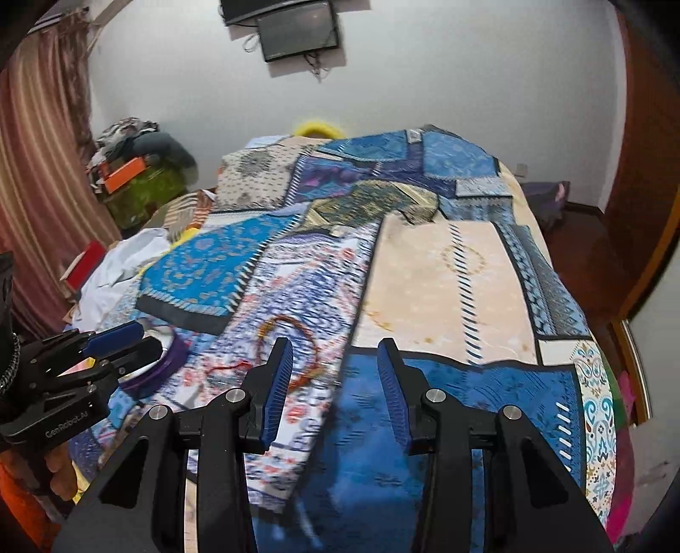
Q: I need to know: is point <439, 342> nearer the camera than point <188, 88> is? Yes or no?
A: yes
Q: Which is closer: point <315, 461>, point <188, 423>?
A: point <188, 423>
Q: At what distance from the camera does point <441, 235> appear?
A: 31.6 cm
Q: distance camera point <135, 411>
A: 20.4 cm
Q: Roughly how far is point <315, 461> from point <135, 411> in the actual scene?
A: 22.5 cm
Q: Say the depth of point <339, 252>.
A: 27.2 cm
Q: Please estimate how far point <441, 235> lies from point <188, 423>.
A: 33.0 cm
